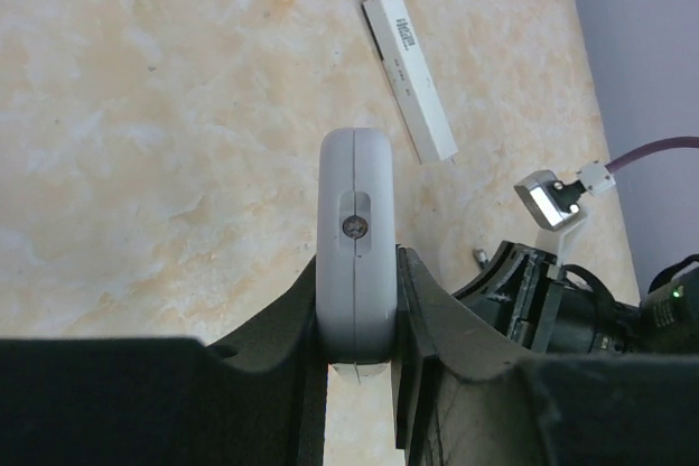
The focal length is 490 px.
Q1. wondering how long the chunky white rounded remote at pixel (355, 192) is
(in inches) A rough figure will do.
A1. ~2 in.

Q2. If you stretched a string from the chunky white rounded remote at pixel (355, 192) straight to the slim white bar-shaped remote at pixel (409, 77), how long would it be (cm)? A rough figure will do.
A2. ~33 cm.

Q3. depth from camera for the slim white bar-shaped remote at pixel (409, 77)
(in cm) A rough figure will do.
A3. ~42 cm.

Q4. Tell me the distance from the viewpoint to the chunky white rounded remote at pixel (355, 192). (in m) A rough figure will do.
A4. ~0.10 m.

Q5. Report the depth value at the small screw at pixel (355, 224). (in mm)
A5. ~103 mm.

